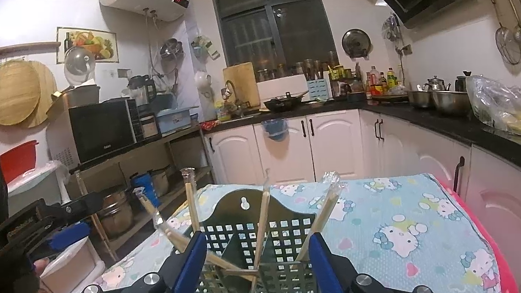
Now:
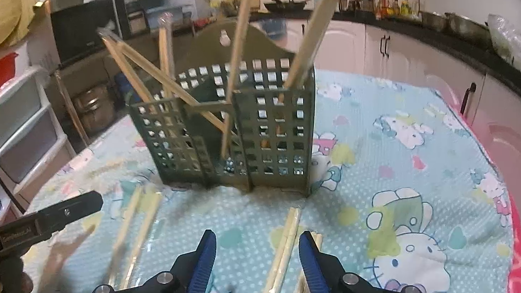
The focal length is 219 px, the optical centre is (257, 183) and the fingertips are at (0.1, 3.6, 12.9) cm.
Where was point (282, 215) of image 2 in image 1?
out of view
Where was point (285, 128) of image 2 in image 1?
[298, 275]
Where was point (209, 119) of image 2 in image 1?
[240, 276]
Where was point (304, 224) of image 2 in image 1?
out of view
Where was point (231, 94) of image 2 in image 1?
[257, 264]
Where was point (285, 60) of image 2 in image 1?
[295, 221]
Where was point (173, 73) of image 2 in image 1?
[202, 225]
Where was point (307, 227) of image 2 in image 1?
out of view
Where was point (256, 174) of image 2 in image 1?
out of view
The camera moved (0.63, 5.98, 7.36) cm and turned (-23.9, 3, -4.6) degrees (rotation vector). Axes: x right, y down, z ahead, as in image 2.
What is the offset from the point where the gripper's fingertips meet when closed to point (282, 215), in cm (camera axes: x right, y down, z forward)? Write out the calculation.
In image 1: out of view, so can't triangulate
Estimated depth ~ 19.7 cm
Right of the camera = (x - centre x) * depth / focal length = (282 - 257) * 19.7 / 219 = 2.2 cm
Down from the camera = (y - centre y) * depth / focal length = (215 - 183) * 19.7 / 219 = 2.9 cm
Offset = (right, down, depth) - fingertips = (2.2, 2.9, 19.7) - (0.1, 3.6, 12.9) = (2.1, -0.7, 6.8) cm
Is that point where the fingertips would close? no
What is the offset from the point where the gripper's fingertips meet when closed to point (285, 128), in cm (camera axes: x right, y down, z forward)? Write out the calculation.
In image 1: (298, 275)
Lens distortion: too large to triangulate
Estimated depth ~ 17.4 cm
Right of the camera = (x - centre x) * depth / focal length = (285 - 257) * 17.4 / 219 = 2.2 cm
Down from the camera = (y - centre y) * depth / focal length = (128 - 183) * 17.4 / 219 = -4.4 cm
Offset = (right, down, depth) - fingertips = (2.2, -4.4, 17.4) - (0.1, 3.6, 12.9) = (2.1, -8.0, 4.5) cm
Is that point where the fingertips would close? no
